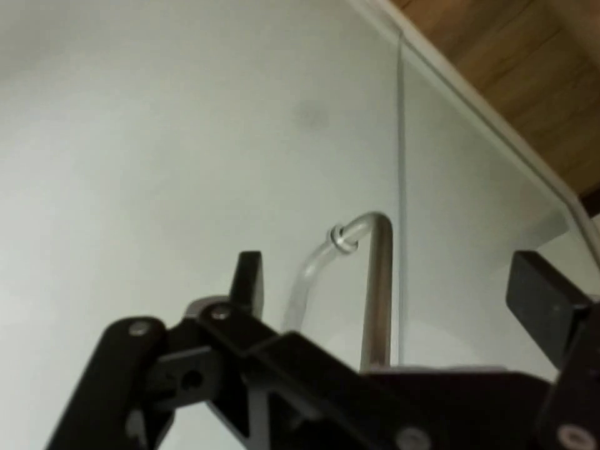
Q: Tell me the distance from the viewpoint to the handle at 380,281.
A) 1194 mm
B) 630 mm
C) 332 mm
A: C
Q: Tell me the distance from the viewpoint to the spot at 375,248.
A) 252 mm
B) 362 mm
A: B
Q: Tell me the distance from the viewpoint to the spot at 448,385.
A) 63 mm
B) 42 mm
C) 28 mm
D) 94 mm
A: D
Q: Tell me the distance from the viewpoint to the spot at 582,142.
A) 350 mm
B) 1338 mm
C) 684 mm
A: B
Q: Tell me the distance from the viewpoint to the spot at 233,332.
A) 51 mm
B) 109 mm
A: B
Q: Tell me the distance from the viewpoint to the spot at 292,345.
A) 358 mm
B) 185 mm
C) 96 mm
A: C
